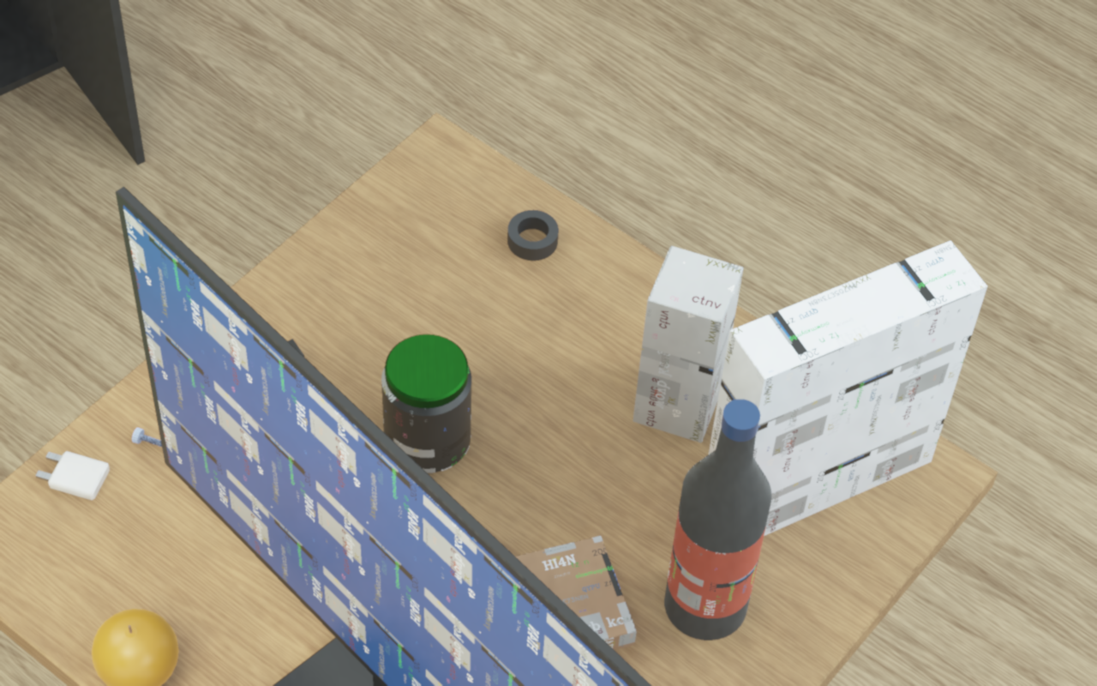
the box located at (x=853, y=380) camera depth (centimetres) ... 189
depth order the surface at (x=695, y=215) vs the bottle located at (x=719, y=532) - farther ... surface at (x=695, y=215)
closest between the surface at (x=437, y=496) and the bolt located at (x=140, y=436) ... surface at (x=437, y=496)
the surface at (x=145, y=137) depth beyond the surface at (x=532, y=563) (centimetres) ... 152
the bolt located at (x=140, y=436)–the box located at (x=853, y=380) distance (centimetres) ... 67
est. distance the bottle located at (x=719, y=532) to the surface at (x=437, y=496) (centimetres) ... 41
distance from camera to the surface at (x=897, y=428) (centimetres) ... 201
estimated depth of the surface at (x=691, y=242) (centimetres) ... 342
